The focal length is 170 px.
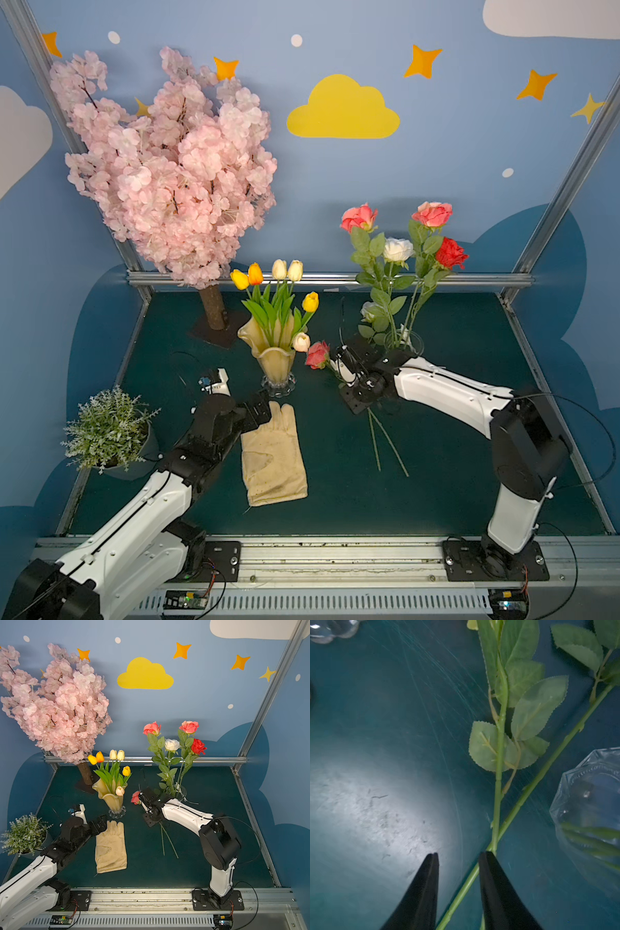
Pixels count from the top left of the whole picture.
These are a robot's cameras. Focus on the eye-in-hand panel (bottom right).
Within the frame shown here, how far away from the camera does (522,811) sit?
0.571 feet

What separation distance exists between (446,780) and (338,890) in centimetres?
14.1

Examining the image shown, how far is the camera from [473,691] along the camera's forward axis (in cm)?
15.3

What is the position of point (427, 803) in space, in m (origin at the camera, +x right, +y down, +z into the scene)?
(-0.035, 0.025, 0.161)

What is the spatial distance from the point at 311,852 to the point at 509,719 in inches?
8.36

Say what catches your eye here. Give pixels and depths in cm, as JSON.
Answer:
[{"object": "rose stem", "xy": [545, 769], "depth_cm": 17.1}]

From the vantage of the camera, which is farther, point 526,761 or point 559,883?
point 559,883

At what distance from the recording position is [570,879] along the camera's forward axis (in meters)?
0.191

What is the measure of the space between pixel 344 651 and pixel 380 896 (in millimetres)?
208

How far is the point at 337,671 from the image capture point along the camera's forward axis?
136 millimetres

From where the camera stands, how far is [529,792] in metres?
0.172

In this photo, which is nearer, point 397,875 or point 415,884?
point 415,884

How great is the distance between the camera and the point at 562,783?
0.563ft

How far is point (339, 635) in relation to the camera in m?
0.132

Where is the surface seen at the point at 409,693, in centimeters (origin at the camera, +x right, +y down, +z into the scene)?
(-4.9, -6.6, 14.6)

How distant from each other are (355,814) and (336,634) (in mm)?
142

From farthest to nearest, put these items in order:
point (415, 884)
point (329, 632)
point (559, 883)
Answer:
point (559, 883), point (329, 632), point (415, 884)

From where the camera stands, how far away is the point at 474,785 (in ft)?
0.539
